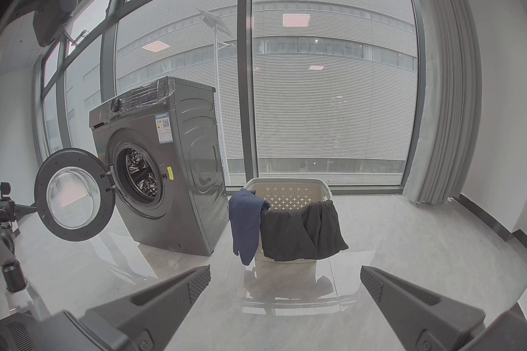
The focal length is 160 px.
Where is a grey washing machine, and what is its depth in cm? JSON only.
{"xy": [154, 133], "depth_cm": 48.7}
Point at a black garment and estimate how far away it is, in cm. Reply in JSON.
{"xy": [308, 232], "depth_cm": 59.1}
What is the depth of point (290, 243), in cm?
60.2
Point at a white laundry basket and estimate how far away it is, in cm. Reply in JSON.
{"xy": [285, 194], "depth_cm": 84.6}
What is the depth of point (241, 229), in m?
0.581
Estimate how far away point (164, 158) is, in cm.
53.1
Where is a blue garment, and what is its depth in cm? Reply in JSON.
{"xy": [246, 206], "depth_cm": 57.5}
